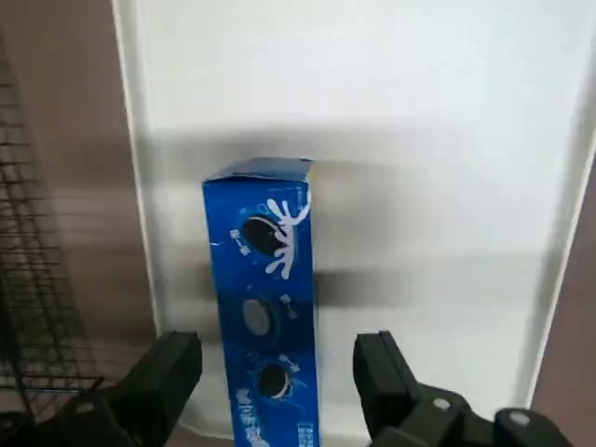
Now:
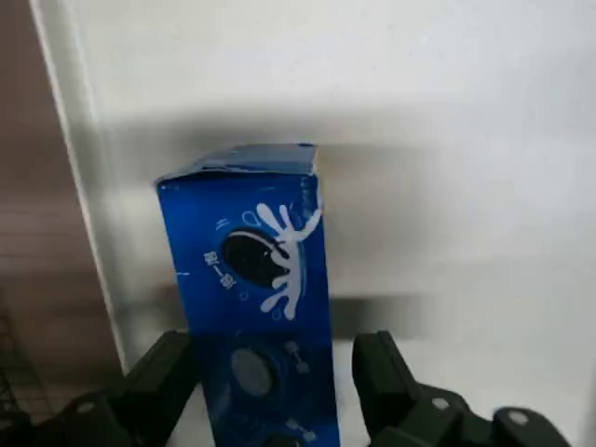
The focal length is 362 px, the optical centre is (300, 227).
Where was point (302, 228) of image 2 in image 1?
[296, 216]
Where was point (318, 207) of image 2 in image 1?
[307, 203]
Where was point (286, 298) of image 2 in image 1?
[283, 264]
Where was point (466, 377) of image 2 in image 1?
[424, 347]
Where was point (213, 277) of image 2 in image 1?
[235, 247]
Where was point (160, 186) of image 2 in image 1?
[205, 184]
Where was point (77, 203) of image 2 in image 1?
[133, 194]
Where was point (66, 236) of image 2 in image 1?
[122, 218]
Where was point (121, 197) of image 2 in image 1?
[167, 191]
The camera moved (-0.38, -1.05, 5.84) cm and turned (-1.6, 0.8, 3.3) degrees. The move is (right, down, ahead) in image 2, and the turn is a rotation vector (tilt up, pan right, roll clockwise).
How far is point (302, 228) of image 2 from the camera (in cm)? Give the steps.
Same point in image 1: (296, 216)
Lens distortion: small
With the camera's turn undone = (296, 216) rotated by (1.6, -0.8, -3.3) degrees = (290, 206)
Parallax in y = 206 - 228 = -22 px
Pixels from centre = 206 - 227 = -21 px
Depth = (focal length * move down - pixels from centre * move ahead) / parallax = (362 * (-1.05) - (-21) * 5.84) / (-22) = (-380.1 - (-122.64)) / (-22) = -257.46 / (-22) = 11.7 cm
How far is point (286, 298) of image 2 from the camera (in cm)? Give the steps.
Same point in image 1: (283, 264)
Lens distortion: small
With the camera's turn undone = (283, 264) rotated by (1.6, -0.8, -3.3) degrees = (280, 255)
Parallax in y = 255 - 298 = -43 px
Pixels from centre = 255 - 227 = 28 px
Depth = (focal length * move down - pixels from centre * move ahead) / parallax = (362 * (-1.05) - 28 * 5.84) / (-43) = (-380.1 - 163.52) / (-43) = -543.62 / (-43) = 12.6 cm
